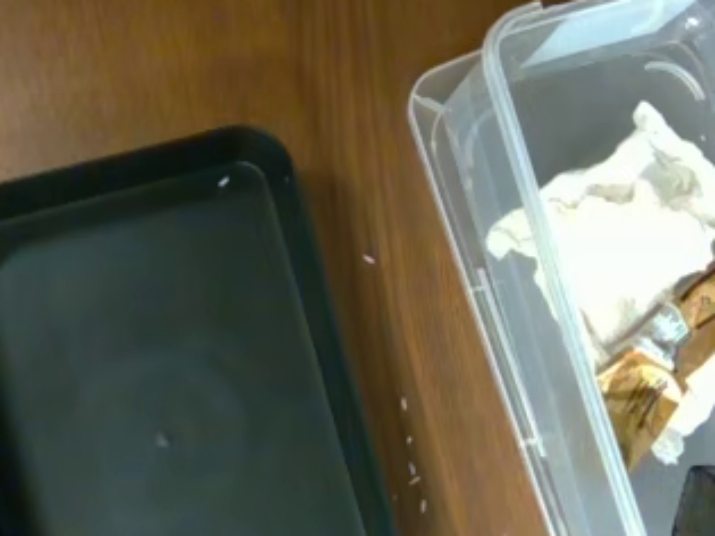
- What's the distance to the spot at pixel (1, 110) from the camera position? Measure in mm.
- 360mm.
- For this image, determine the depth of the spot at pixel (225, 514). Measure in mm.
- 367mm.
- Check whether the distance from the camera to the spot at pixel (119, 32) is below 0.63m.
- Yes.
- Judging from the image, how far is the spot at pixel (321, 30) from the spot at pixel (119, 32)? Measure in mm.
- 106mm.
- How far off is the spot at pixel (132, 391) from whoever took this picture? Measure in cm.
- 36.1cm.
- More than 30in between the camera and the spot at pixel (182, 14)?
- No.
